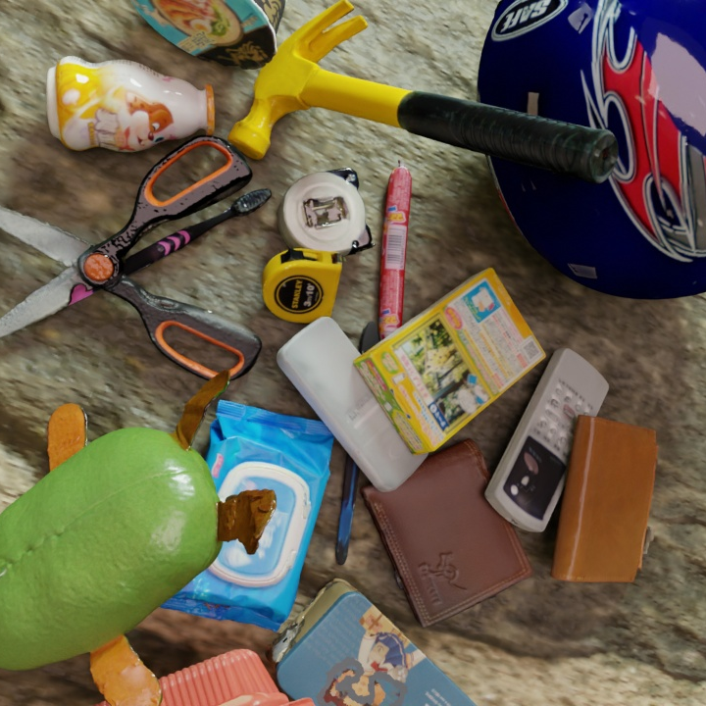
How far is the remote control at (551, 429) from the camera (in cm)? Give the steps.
Edges: (589, 362), (509, 523)
Actual span parallel to the image plane: about 14.4 cm
Span in the image = sqrt((589 - 509)^2 + (523 - 362)^2) = 180 px
Focal length: about 900 px
Depth = focal length * actual span / span in the image = 900 * 14.4 / 180 = 72.0 cm
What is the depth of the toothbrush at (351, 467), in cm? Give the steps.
Edges: (372, 320), (337, 561)
Actual span parallel to the image plane: about 18.9 cm
Span in the image = sqrt((372 - 337)^2 + (561 - 320)^2) = 244 px
Depth = focal length * actual span / span in the image = 900 * 18.9 / 244 = 69.7 cm
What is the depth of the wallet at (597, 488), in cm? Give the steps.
Edges: (619, 421), (594, 582)
Actual span parallel to the image plane: about 13.3 cm
Span in the image = sqrt((619 - 594)^2 + (582 - 421)^2) = 163 px
Depth = focal length * actual span / span in the image = 900 * 13.3 / 163 = 73.4 cm
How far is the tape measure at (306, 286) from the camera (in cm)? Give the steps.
Edges: (261, 284), (339, 284)
Actual span parallel to the image plane: about 5.7 cm
Span in the image = 339 - 261 = 78 px
Depth = focal length * actual span / span in the image = 900 * 5.7 / 78 = 65.8 cm
